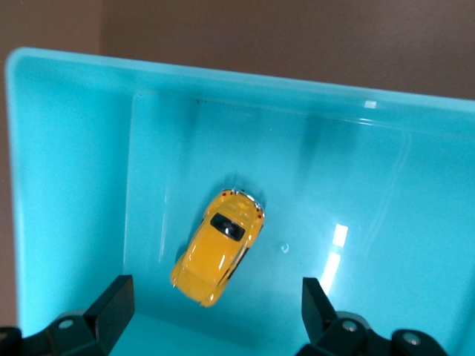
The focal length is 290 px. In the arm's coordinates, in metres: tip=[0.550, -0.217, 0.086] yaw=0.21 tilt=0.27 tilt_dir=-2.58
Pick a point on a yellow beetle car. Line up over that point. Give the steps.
Yellow beetle car: pixel (220, 247)
Where the gripper would land: (241, 245)
Offset right in the picture ~ -0.015 m
Offset up in the picture ~ -0.002 m
Picture right, in the arm's axes = (cos(yaw), sin(yaw)) = (cos(0.21), sin(0.21)) = (0.978, 0.208)
Picture up, in the arm's axes = (-sin(yaw), cos(yaw)) = (-0.208, 0.978)
Move = offset right * picture right + offset up * picture up = -0.015 * (0.978, 0.208) + (-0.002) * (-0.208, 0.978) = (-0.014, -0.005) m
Target = tip + move = (0.550, -0.217) + (-0.014, -0.005) = (0.536, -0.222) m
Length of the move = sqrt((-0.014)**2 + (-0.005)**2) = 0.015 m
Lined up before the move (within 0.02 m)? 0.015 < 0.02, so yes
